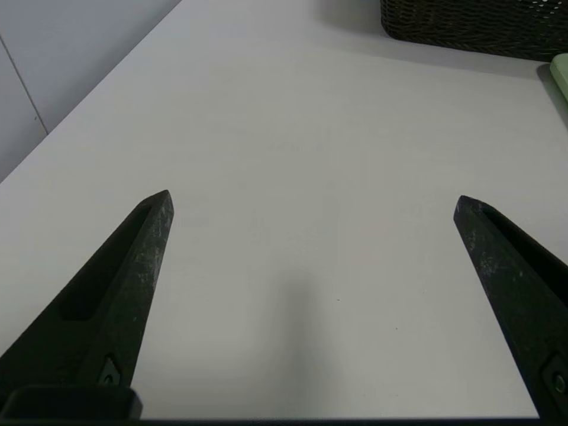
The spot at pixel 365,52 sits 40.8 cm from the camera.
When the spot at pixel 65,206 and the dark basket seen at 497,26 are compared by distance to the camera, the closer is the spot at pixel 65,206.
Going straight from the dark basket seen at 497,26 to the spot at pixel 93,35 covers 40.2 cm.
